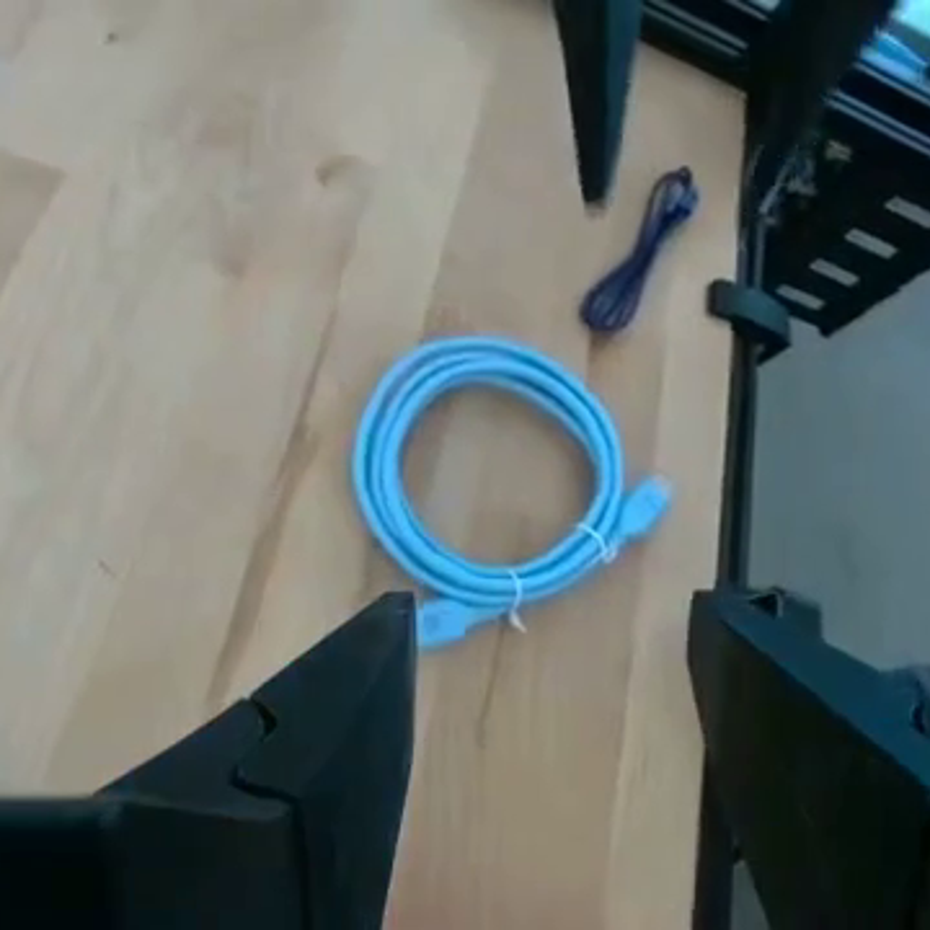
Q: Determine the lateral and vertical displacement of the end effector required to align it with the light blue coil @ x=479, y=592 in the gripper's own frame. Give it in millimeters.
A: left: 8 mm / down: 126 mm
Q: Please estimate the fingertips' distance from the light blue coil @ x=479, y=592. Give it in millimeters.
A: roughly 275 mm
